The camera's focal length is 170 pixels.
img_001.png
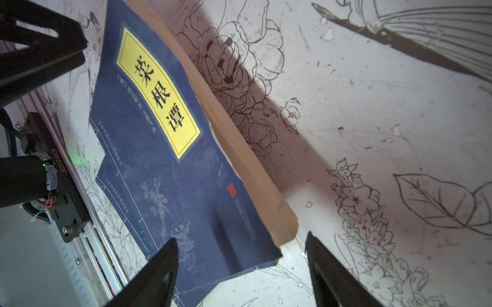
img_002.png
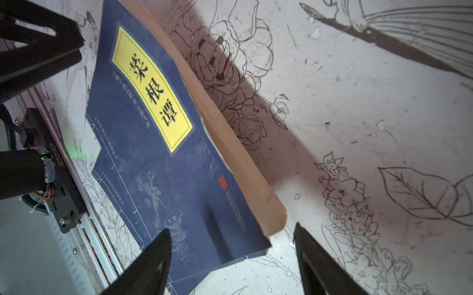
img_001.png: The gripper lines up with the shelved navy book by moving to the left.
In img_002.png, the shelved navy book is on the left.
